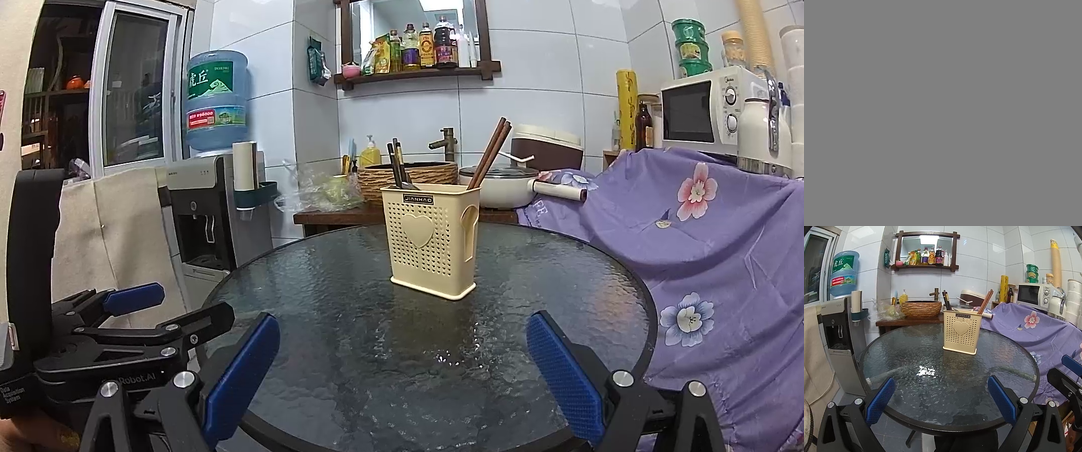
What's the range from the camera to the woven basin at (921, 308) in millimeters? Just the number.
922

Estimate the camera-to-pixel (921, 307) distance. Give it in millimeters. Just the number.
922

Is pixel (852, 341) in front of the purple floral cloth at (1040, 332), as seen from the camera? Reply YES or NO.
NO

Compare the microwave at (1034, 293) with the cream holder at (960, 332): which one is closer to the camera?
cream holder

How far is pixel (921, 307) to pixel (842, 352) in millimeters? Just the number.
789

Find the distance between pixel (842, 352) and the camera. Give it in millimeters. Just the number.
684

